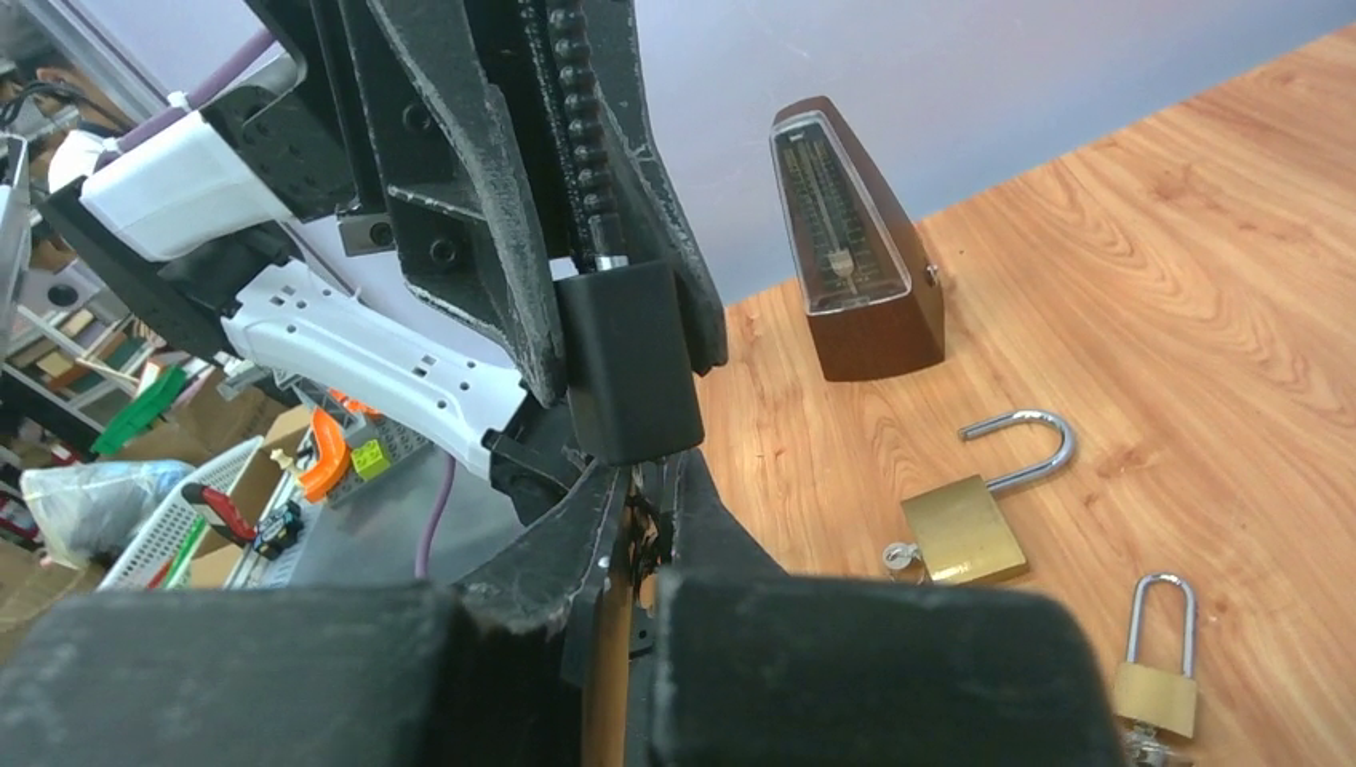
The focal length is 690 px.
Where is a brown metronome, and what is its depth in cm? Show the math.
Location: (864, 267)
Edge pixels: (828, 99), (890, 376)
Size in pixels = √((890 - 828)² + (376 - 99)²) = 284 px
True size ≈ 20.4 cm
Distance = focal length × true size / size in pixels = 690 × 20.4 / 284 = 49.6 cm
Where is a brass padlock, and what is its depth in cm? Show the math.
Location: (1150, 691)
Edge pixels: (1118, 668), (1193, 668)
Size in pixels = 1193 - 1118 = 75 px
True size ≈ 3.2 cm
Distance = focal length × true size / size in pixels = 690 × 3.2 / 75 = 29.4 cm
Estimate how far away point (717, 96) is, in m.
0.622
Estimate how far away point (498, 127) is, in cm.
11.8
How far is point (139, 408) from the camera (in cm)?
272.9
